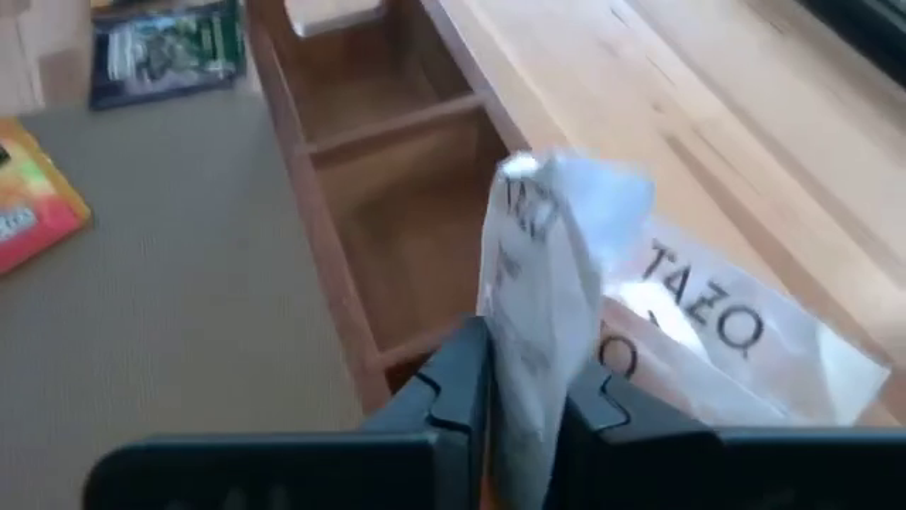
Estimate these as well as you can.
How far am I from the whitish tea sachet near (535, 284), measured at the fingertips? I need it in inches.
Distance is 1.6 inches.
